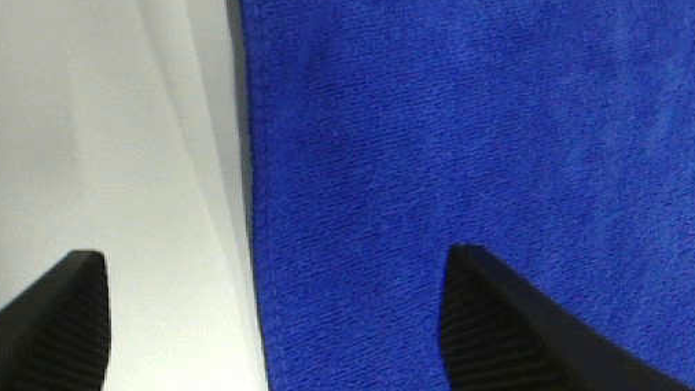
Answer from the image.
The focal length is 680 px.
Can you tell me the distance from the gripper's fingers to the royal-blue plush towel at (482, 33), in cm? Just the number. 11.3
